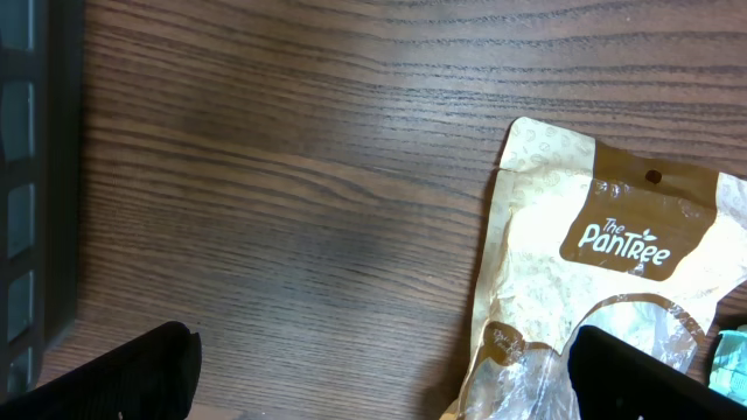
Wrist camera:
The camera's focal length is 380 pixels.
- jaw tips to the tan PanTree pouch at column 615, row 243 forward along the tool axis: 0.097 metres.
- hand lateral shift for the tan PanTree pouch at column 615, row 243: Right: 0.125 metres.
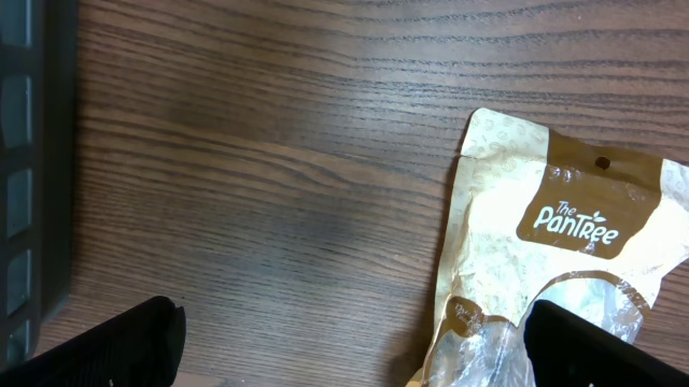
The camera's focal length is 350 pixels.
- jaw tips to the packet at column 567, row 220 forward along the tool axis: 0.096 metres.
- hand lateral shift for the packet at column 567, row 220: Right: 0.124 metres.
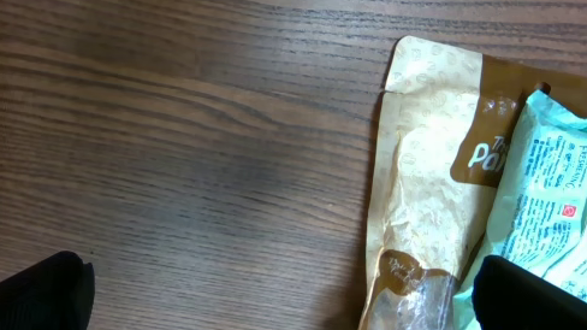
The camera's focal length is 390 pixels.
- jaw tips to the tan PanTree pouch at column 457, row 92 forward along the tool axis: 0.107 metres.
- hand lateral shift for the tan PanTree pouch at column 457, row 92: Right: 0.090 metres.
